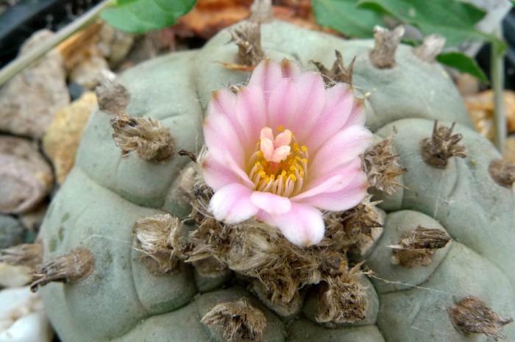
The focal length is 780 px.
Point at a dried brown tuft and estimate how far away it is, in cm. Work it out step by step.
Pixel: (257, 255)
Endpoints: (192, 232), (318, 279)
Size in pixels = √((318 - 192)² + (279 - 232)²) = 134 px
Physical size ≈ 1.7 cm
Depth = focal length × physical size / size in pixels = 780 × 1.7 / 134 = 9.9 cm
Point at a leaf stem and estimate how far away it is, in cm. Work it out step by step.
Pixel: (499, 92)
Endpoints: (497, 27), (502, 154)
Size in pixels = √((502 - 497)² + (154 - 27)²) = 127 px
Physical size ≈ 2.6 cm
Depth = focal length × physical size / size in pixels = 780 × 2.6 / 127 = 16.0 cm
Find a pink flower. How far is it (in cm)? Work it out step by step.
Pixel: (285, 150)
Endpoints: (284, 235), (291, 62)
Size in pixels = √((291 - 284)² + (235 - 62)²) = 173 px
Physical size ≈ 2.1 cm
Depth = focal length × physical size / size in pixels = 780 × 2.1 / 173 = 9.5 cm
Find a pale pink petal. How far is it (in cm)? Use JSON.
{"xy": [341, 196], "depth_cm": 8.9}
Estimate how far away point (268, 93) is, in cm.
9.7
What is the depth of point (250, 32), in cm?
11.7
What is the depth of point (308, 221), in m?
0.09
